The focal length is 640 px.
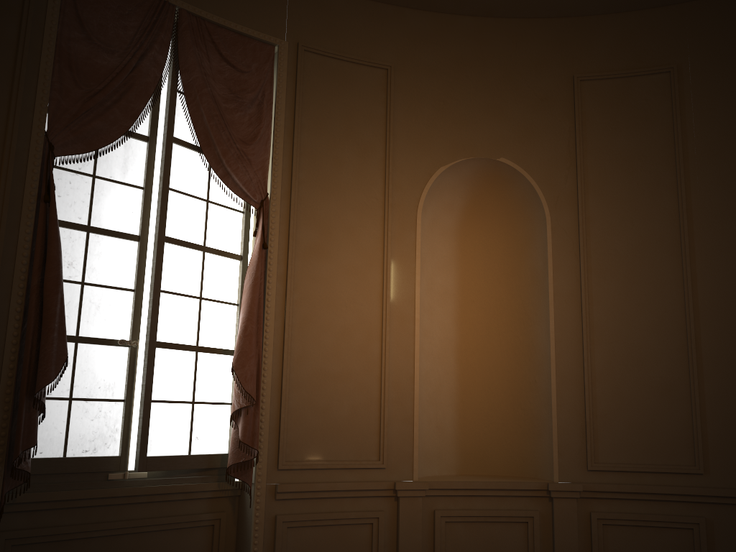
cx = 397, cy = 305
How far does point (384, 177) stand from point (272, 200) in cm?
83

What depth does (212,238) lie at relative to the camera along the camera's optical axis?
400cm

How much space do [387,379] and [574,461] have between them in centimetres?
136

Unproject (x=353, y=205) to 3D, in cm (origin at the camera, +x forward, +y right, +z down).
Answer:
(431, -29, -67)

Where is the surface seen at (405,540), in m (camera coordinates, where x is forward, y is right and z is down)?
(4.00, 0.05, 1.48)

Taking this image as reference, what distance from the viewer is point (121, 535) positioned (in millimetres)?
3483

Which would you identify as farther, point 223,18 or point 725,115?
point 725,115

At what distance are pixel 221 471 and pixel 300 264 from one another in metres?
1.37

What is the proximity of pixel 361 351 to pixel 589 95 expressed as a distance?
8.19ft

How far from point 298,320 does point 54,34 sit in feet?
6.66

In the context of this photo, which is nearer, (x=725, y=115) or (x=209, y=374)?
(x=209, y=374)

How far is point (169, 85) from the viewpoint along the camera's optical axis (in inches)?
152

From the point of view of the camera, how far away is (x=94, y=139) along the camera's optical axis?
343 cm

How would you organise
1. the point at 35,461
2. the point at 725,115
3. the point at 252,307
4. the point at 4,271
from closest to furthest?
the point at 4,271
the point at 35,461
the point at 252,307
the point at 725,115

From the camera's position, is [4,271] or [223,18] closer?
[4,271]

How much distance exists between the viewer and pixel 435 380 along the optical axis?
182 inches

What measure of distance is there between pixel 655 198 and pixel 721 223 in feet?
1.50

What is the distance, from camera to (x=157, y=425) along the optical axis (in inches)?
141

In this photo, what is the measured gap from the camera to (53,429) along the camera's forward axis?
10.9 feet

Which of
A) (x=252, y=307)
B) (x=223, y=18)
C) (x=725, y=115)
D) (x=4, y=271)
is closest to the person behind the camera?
(x=4, y=271)

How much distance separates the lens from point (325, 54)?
4.39 meters

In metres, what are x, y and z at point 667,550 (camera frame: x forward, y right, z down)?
(4.02, 1.70, 1.54)

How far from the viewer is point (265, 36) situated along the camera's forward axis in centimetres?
420
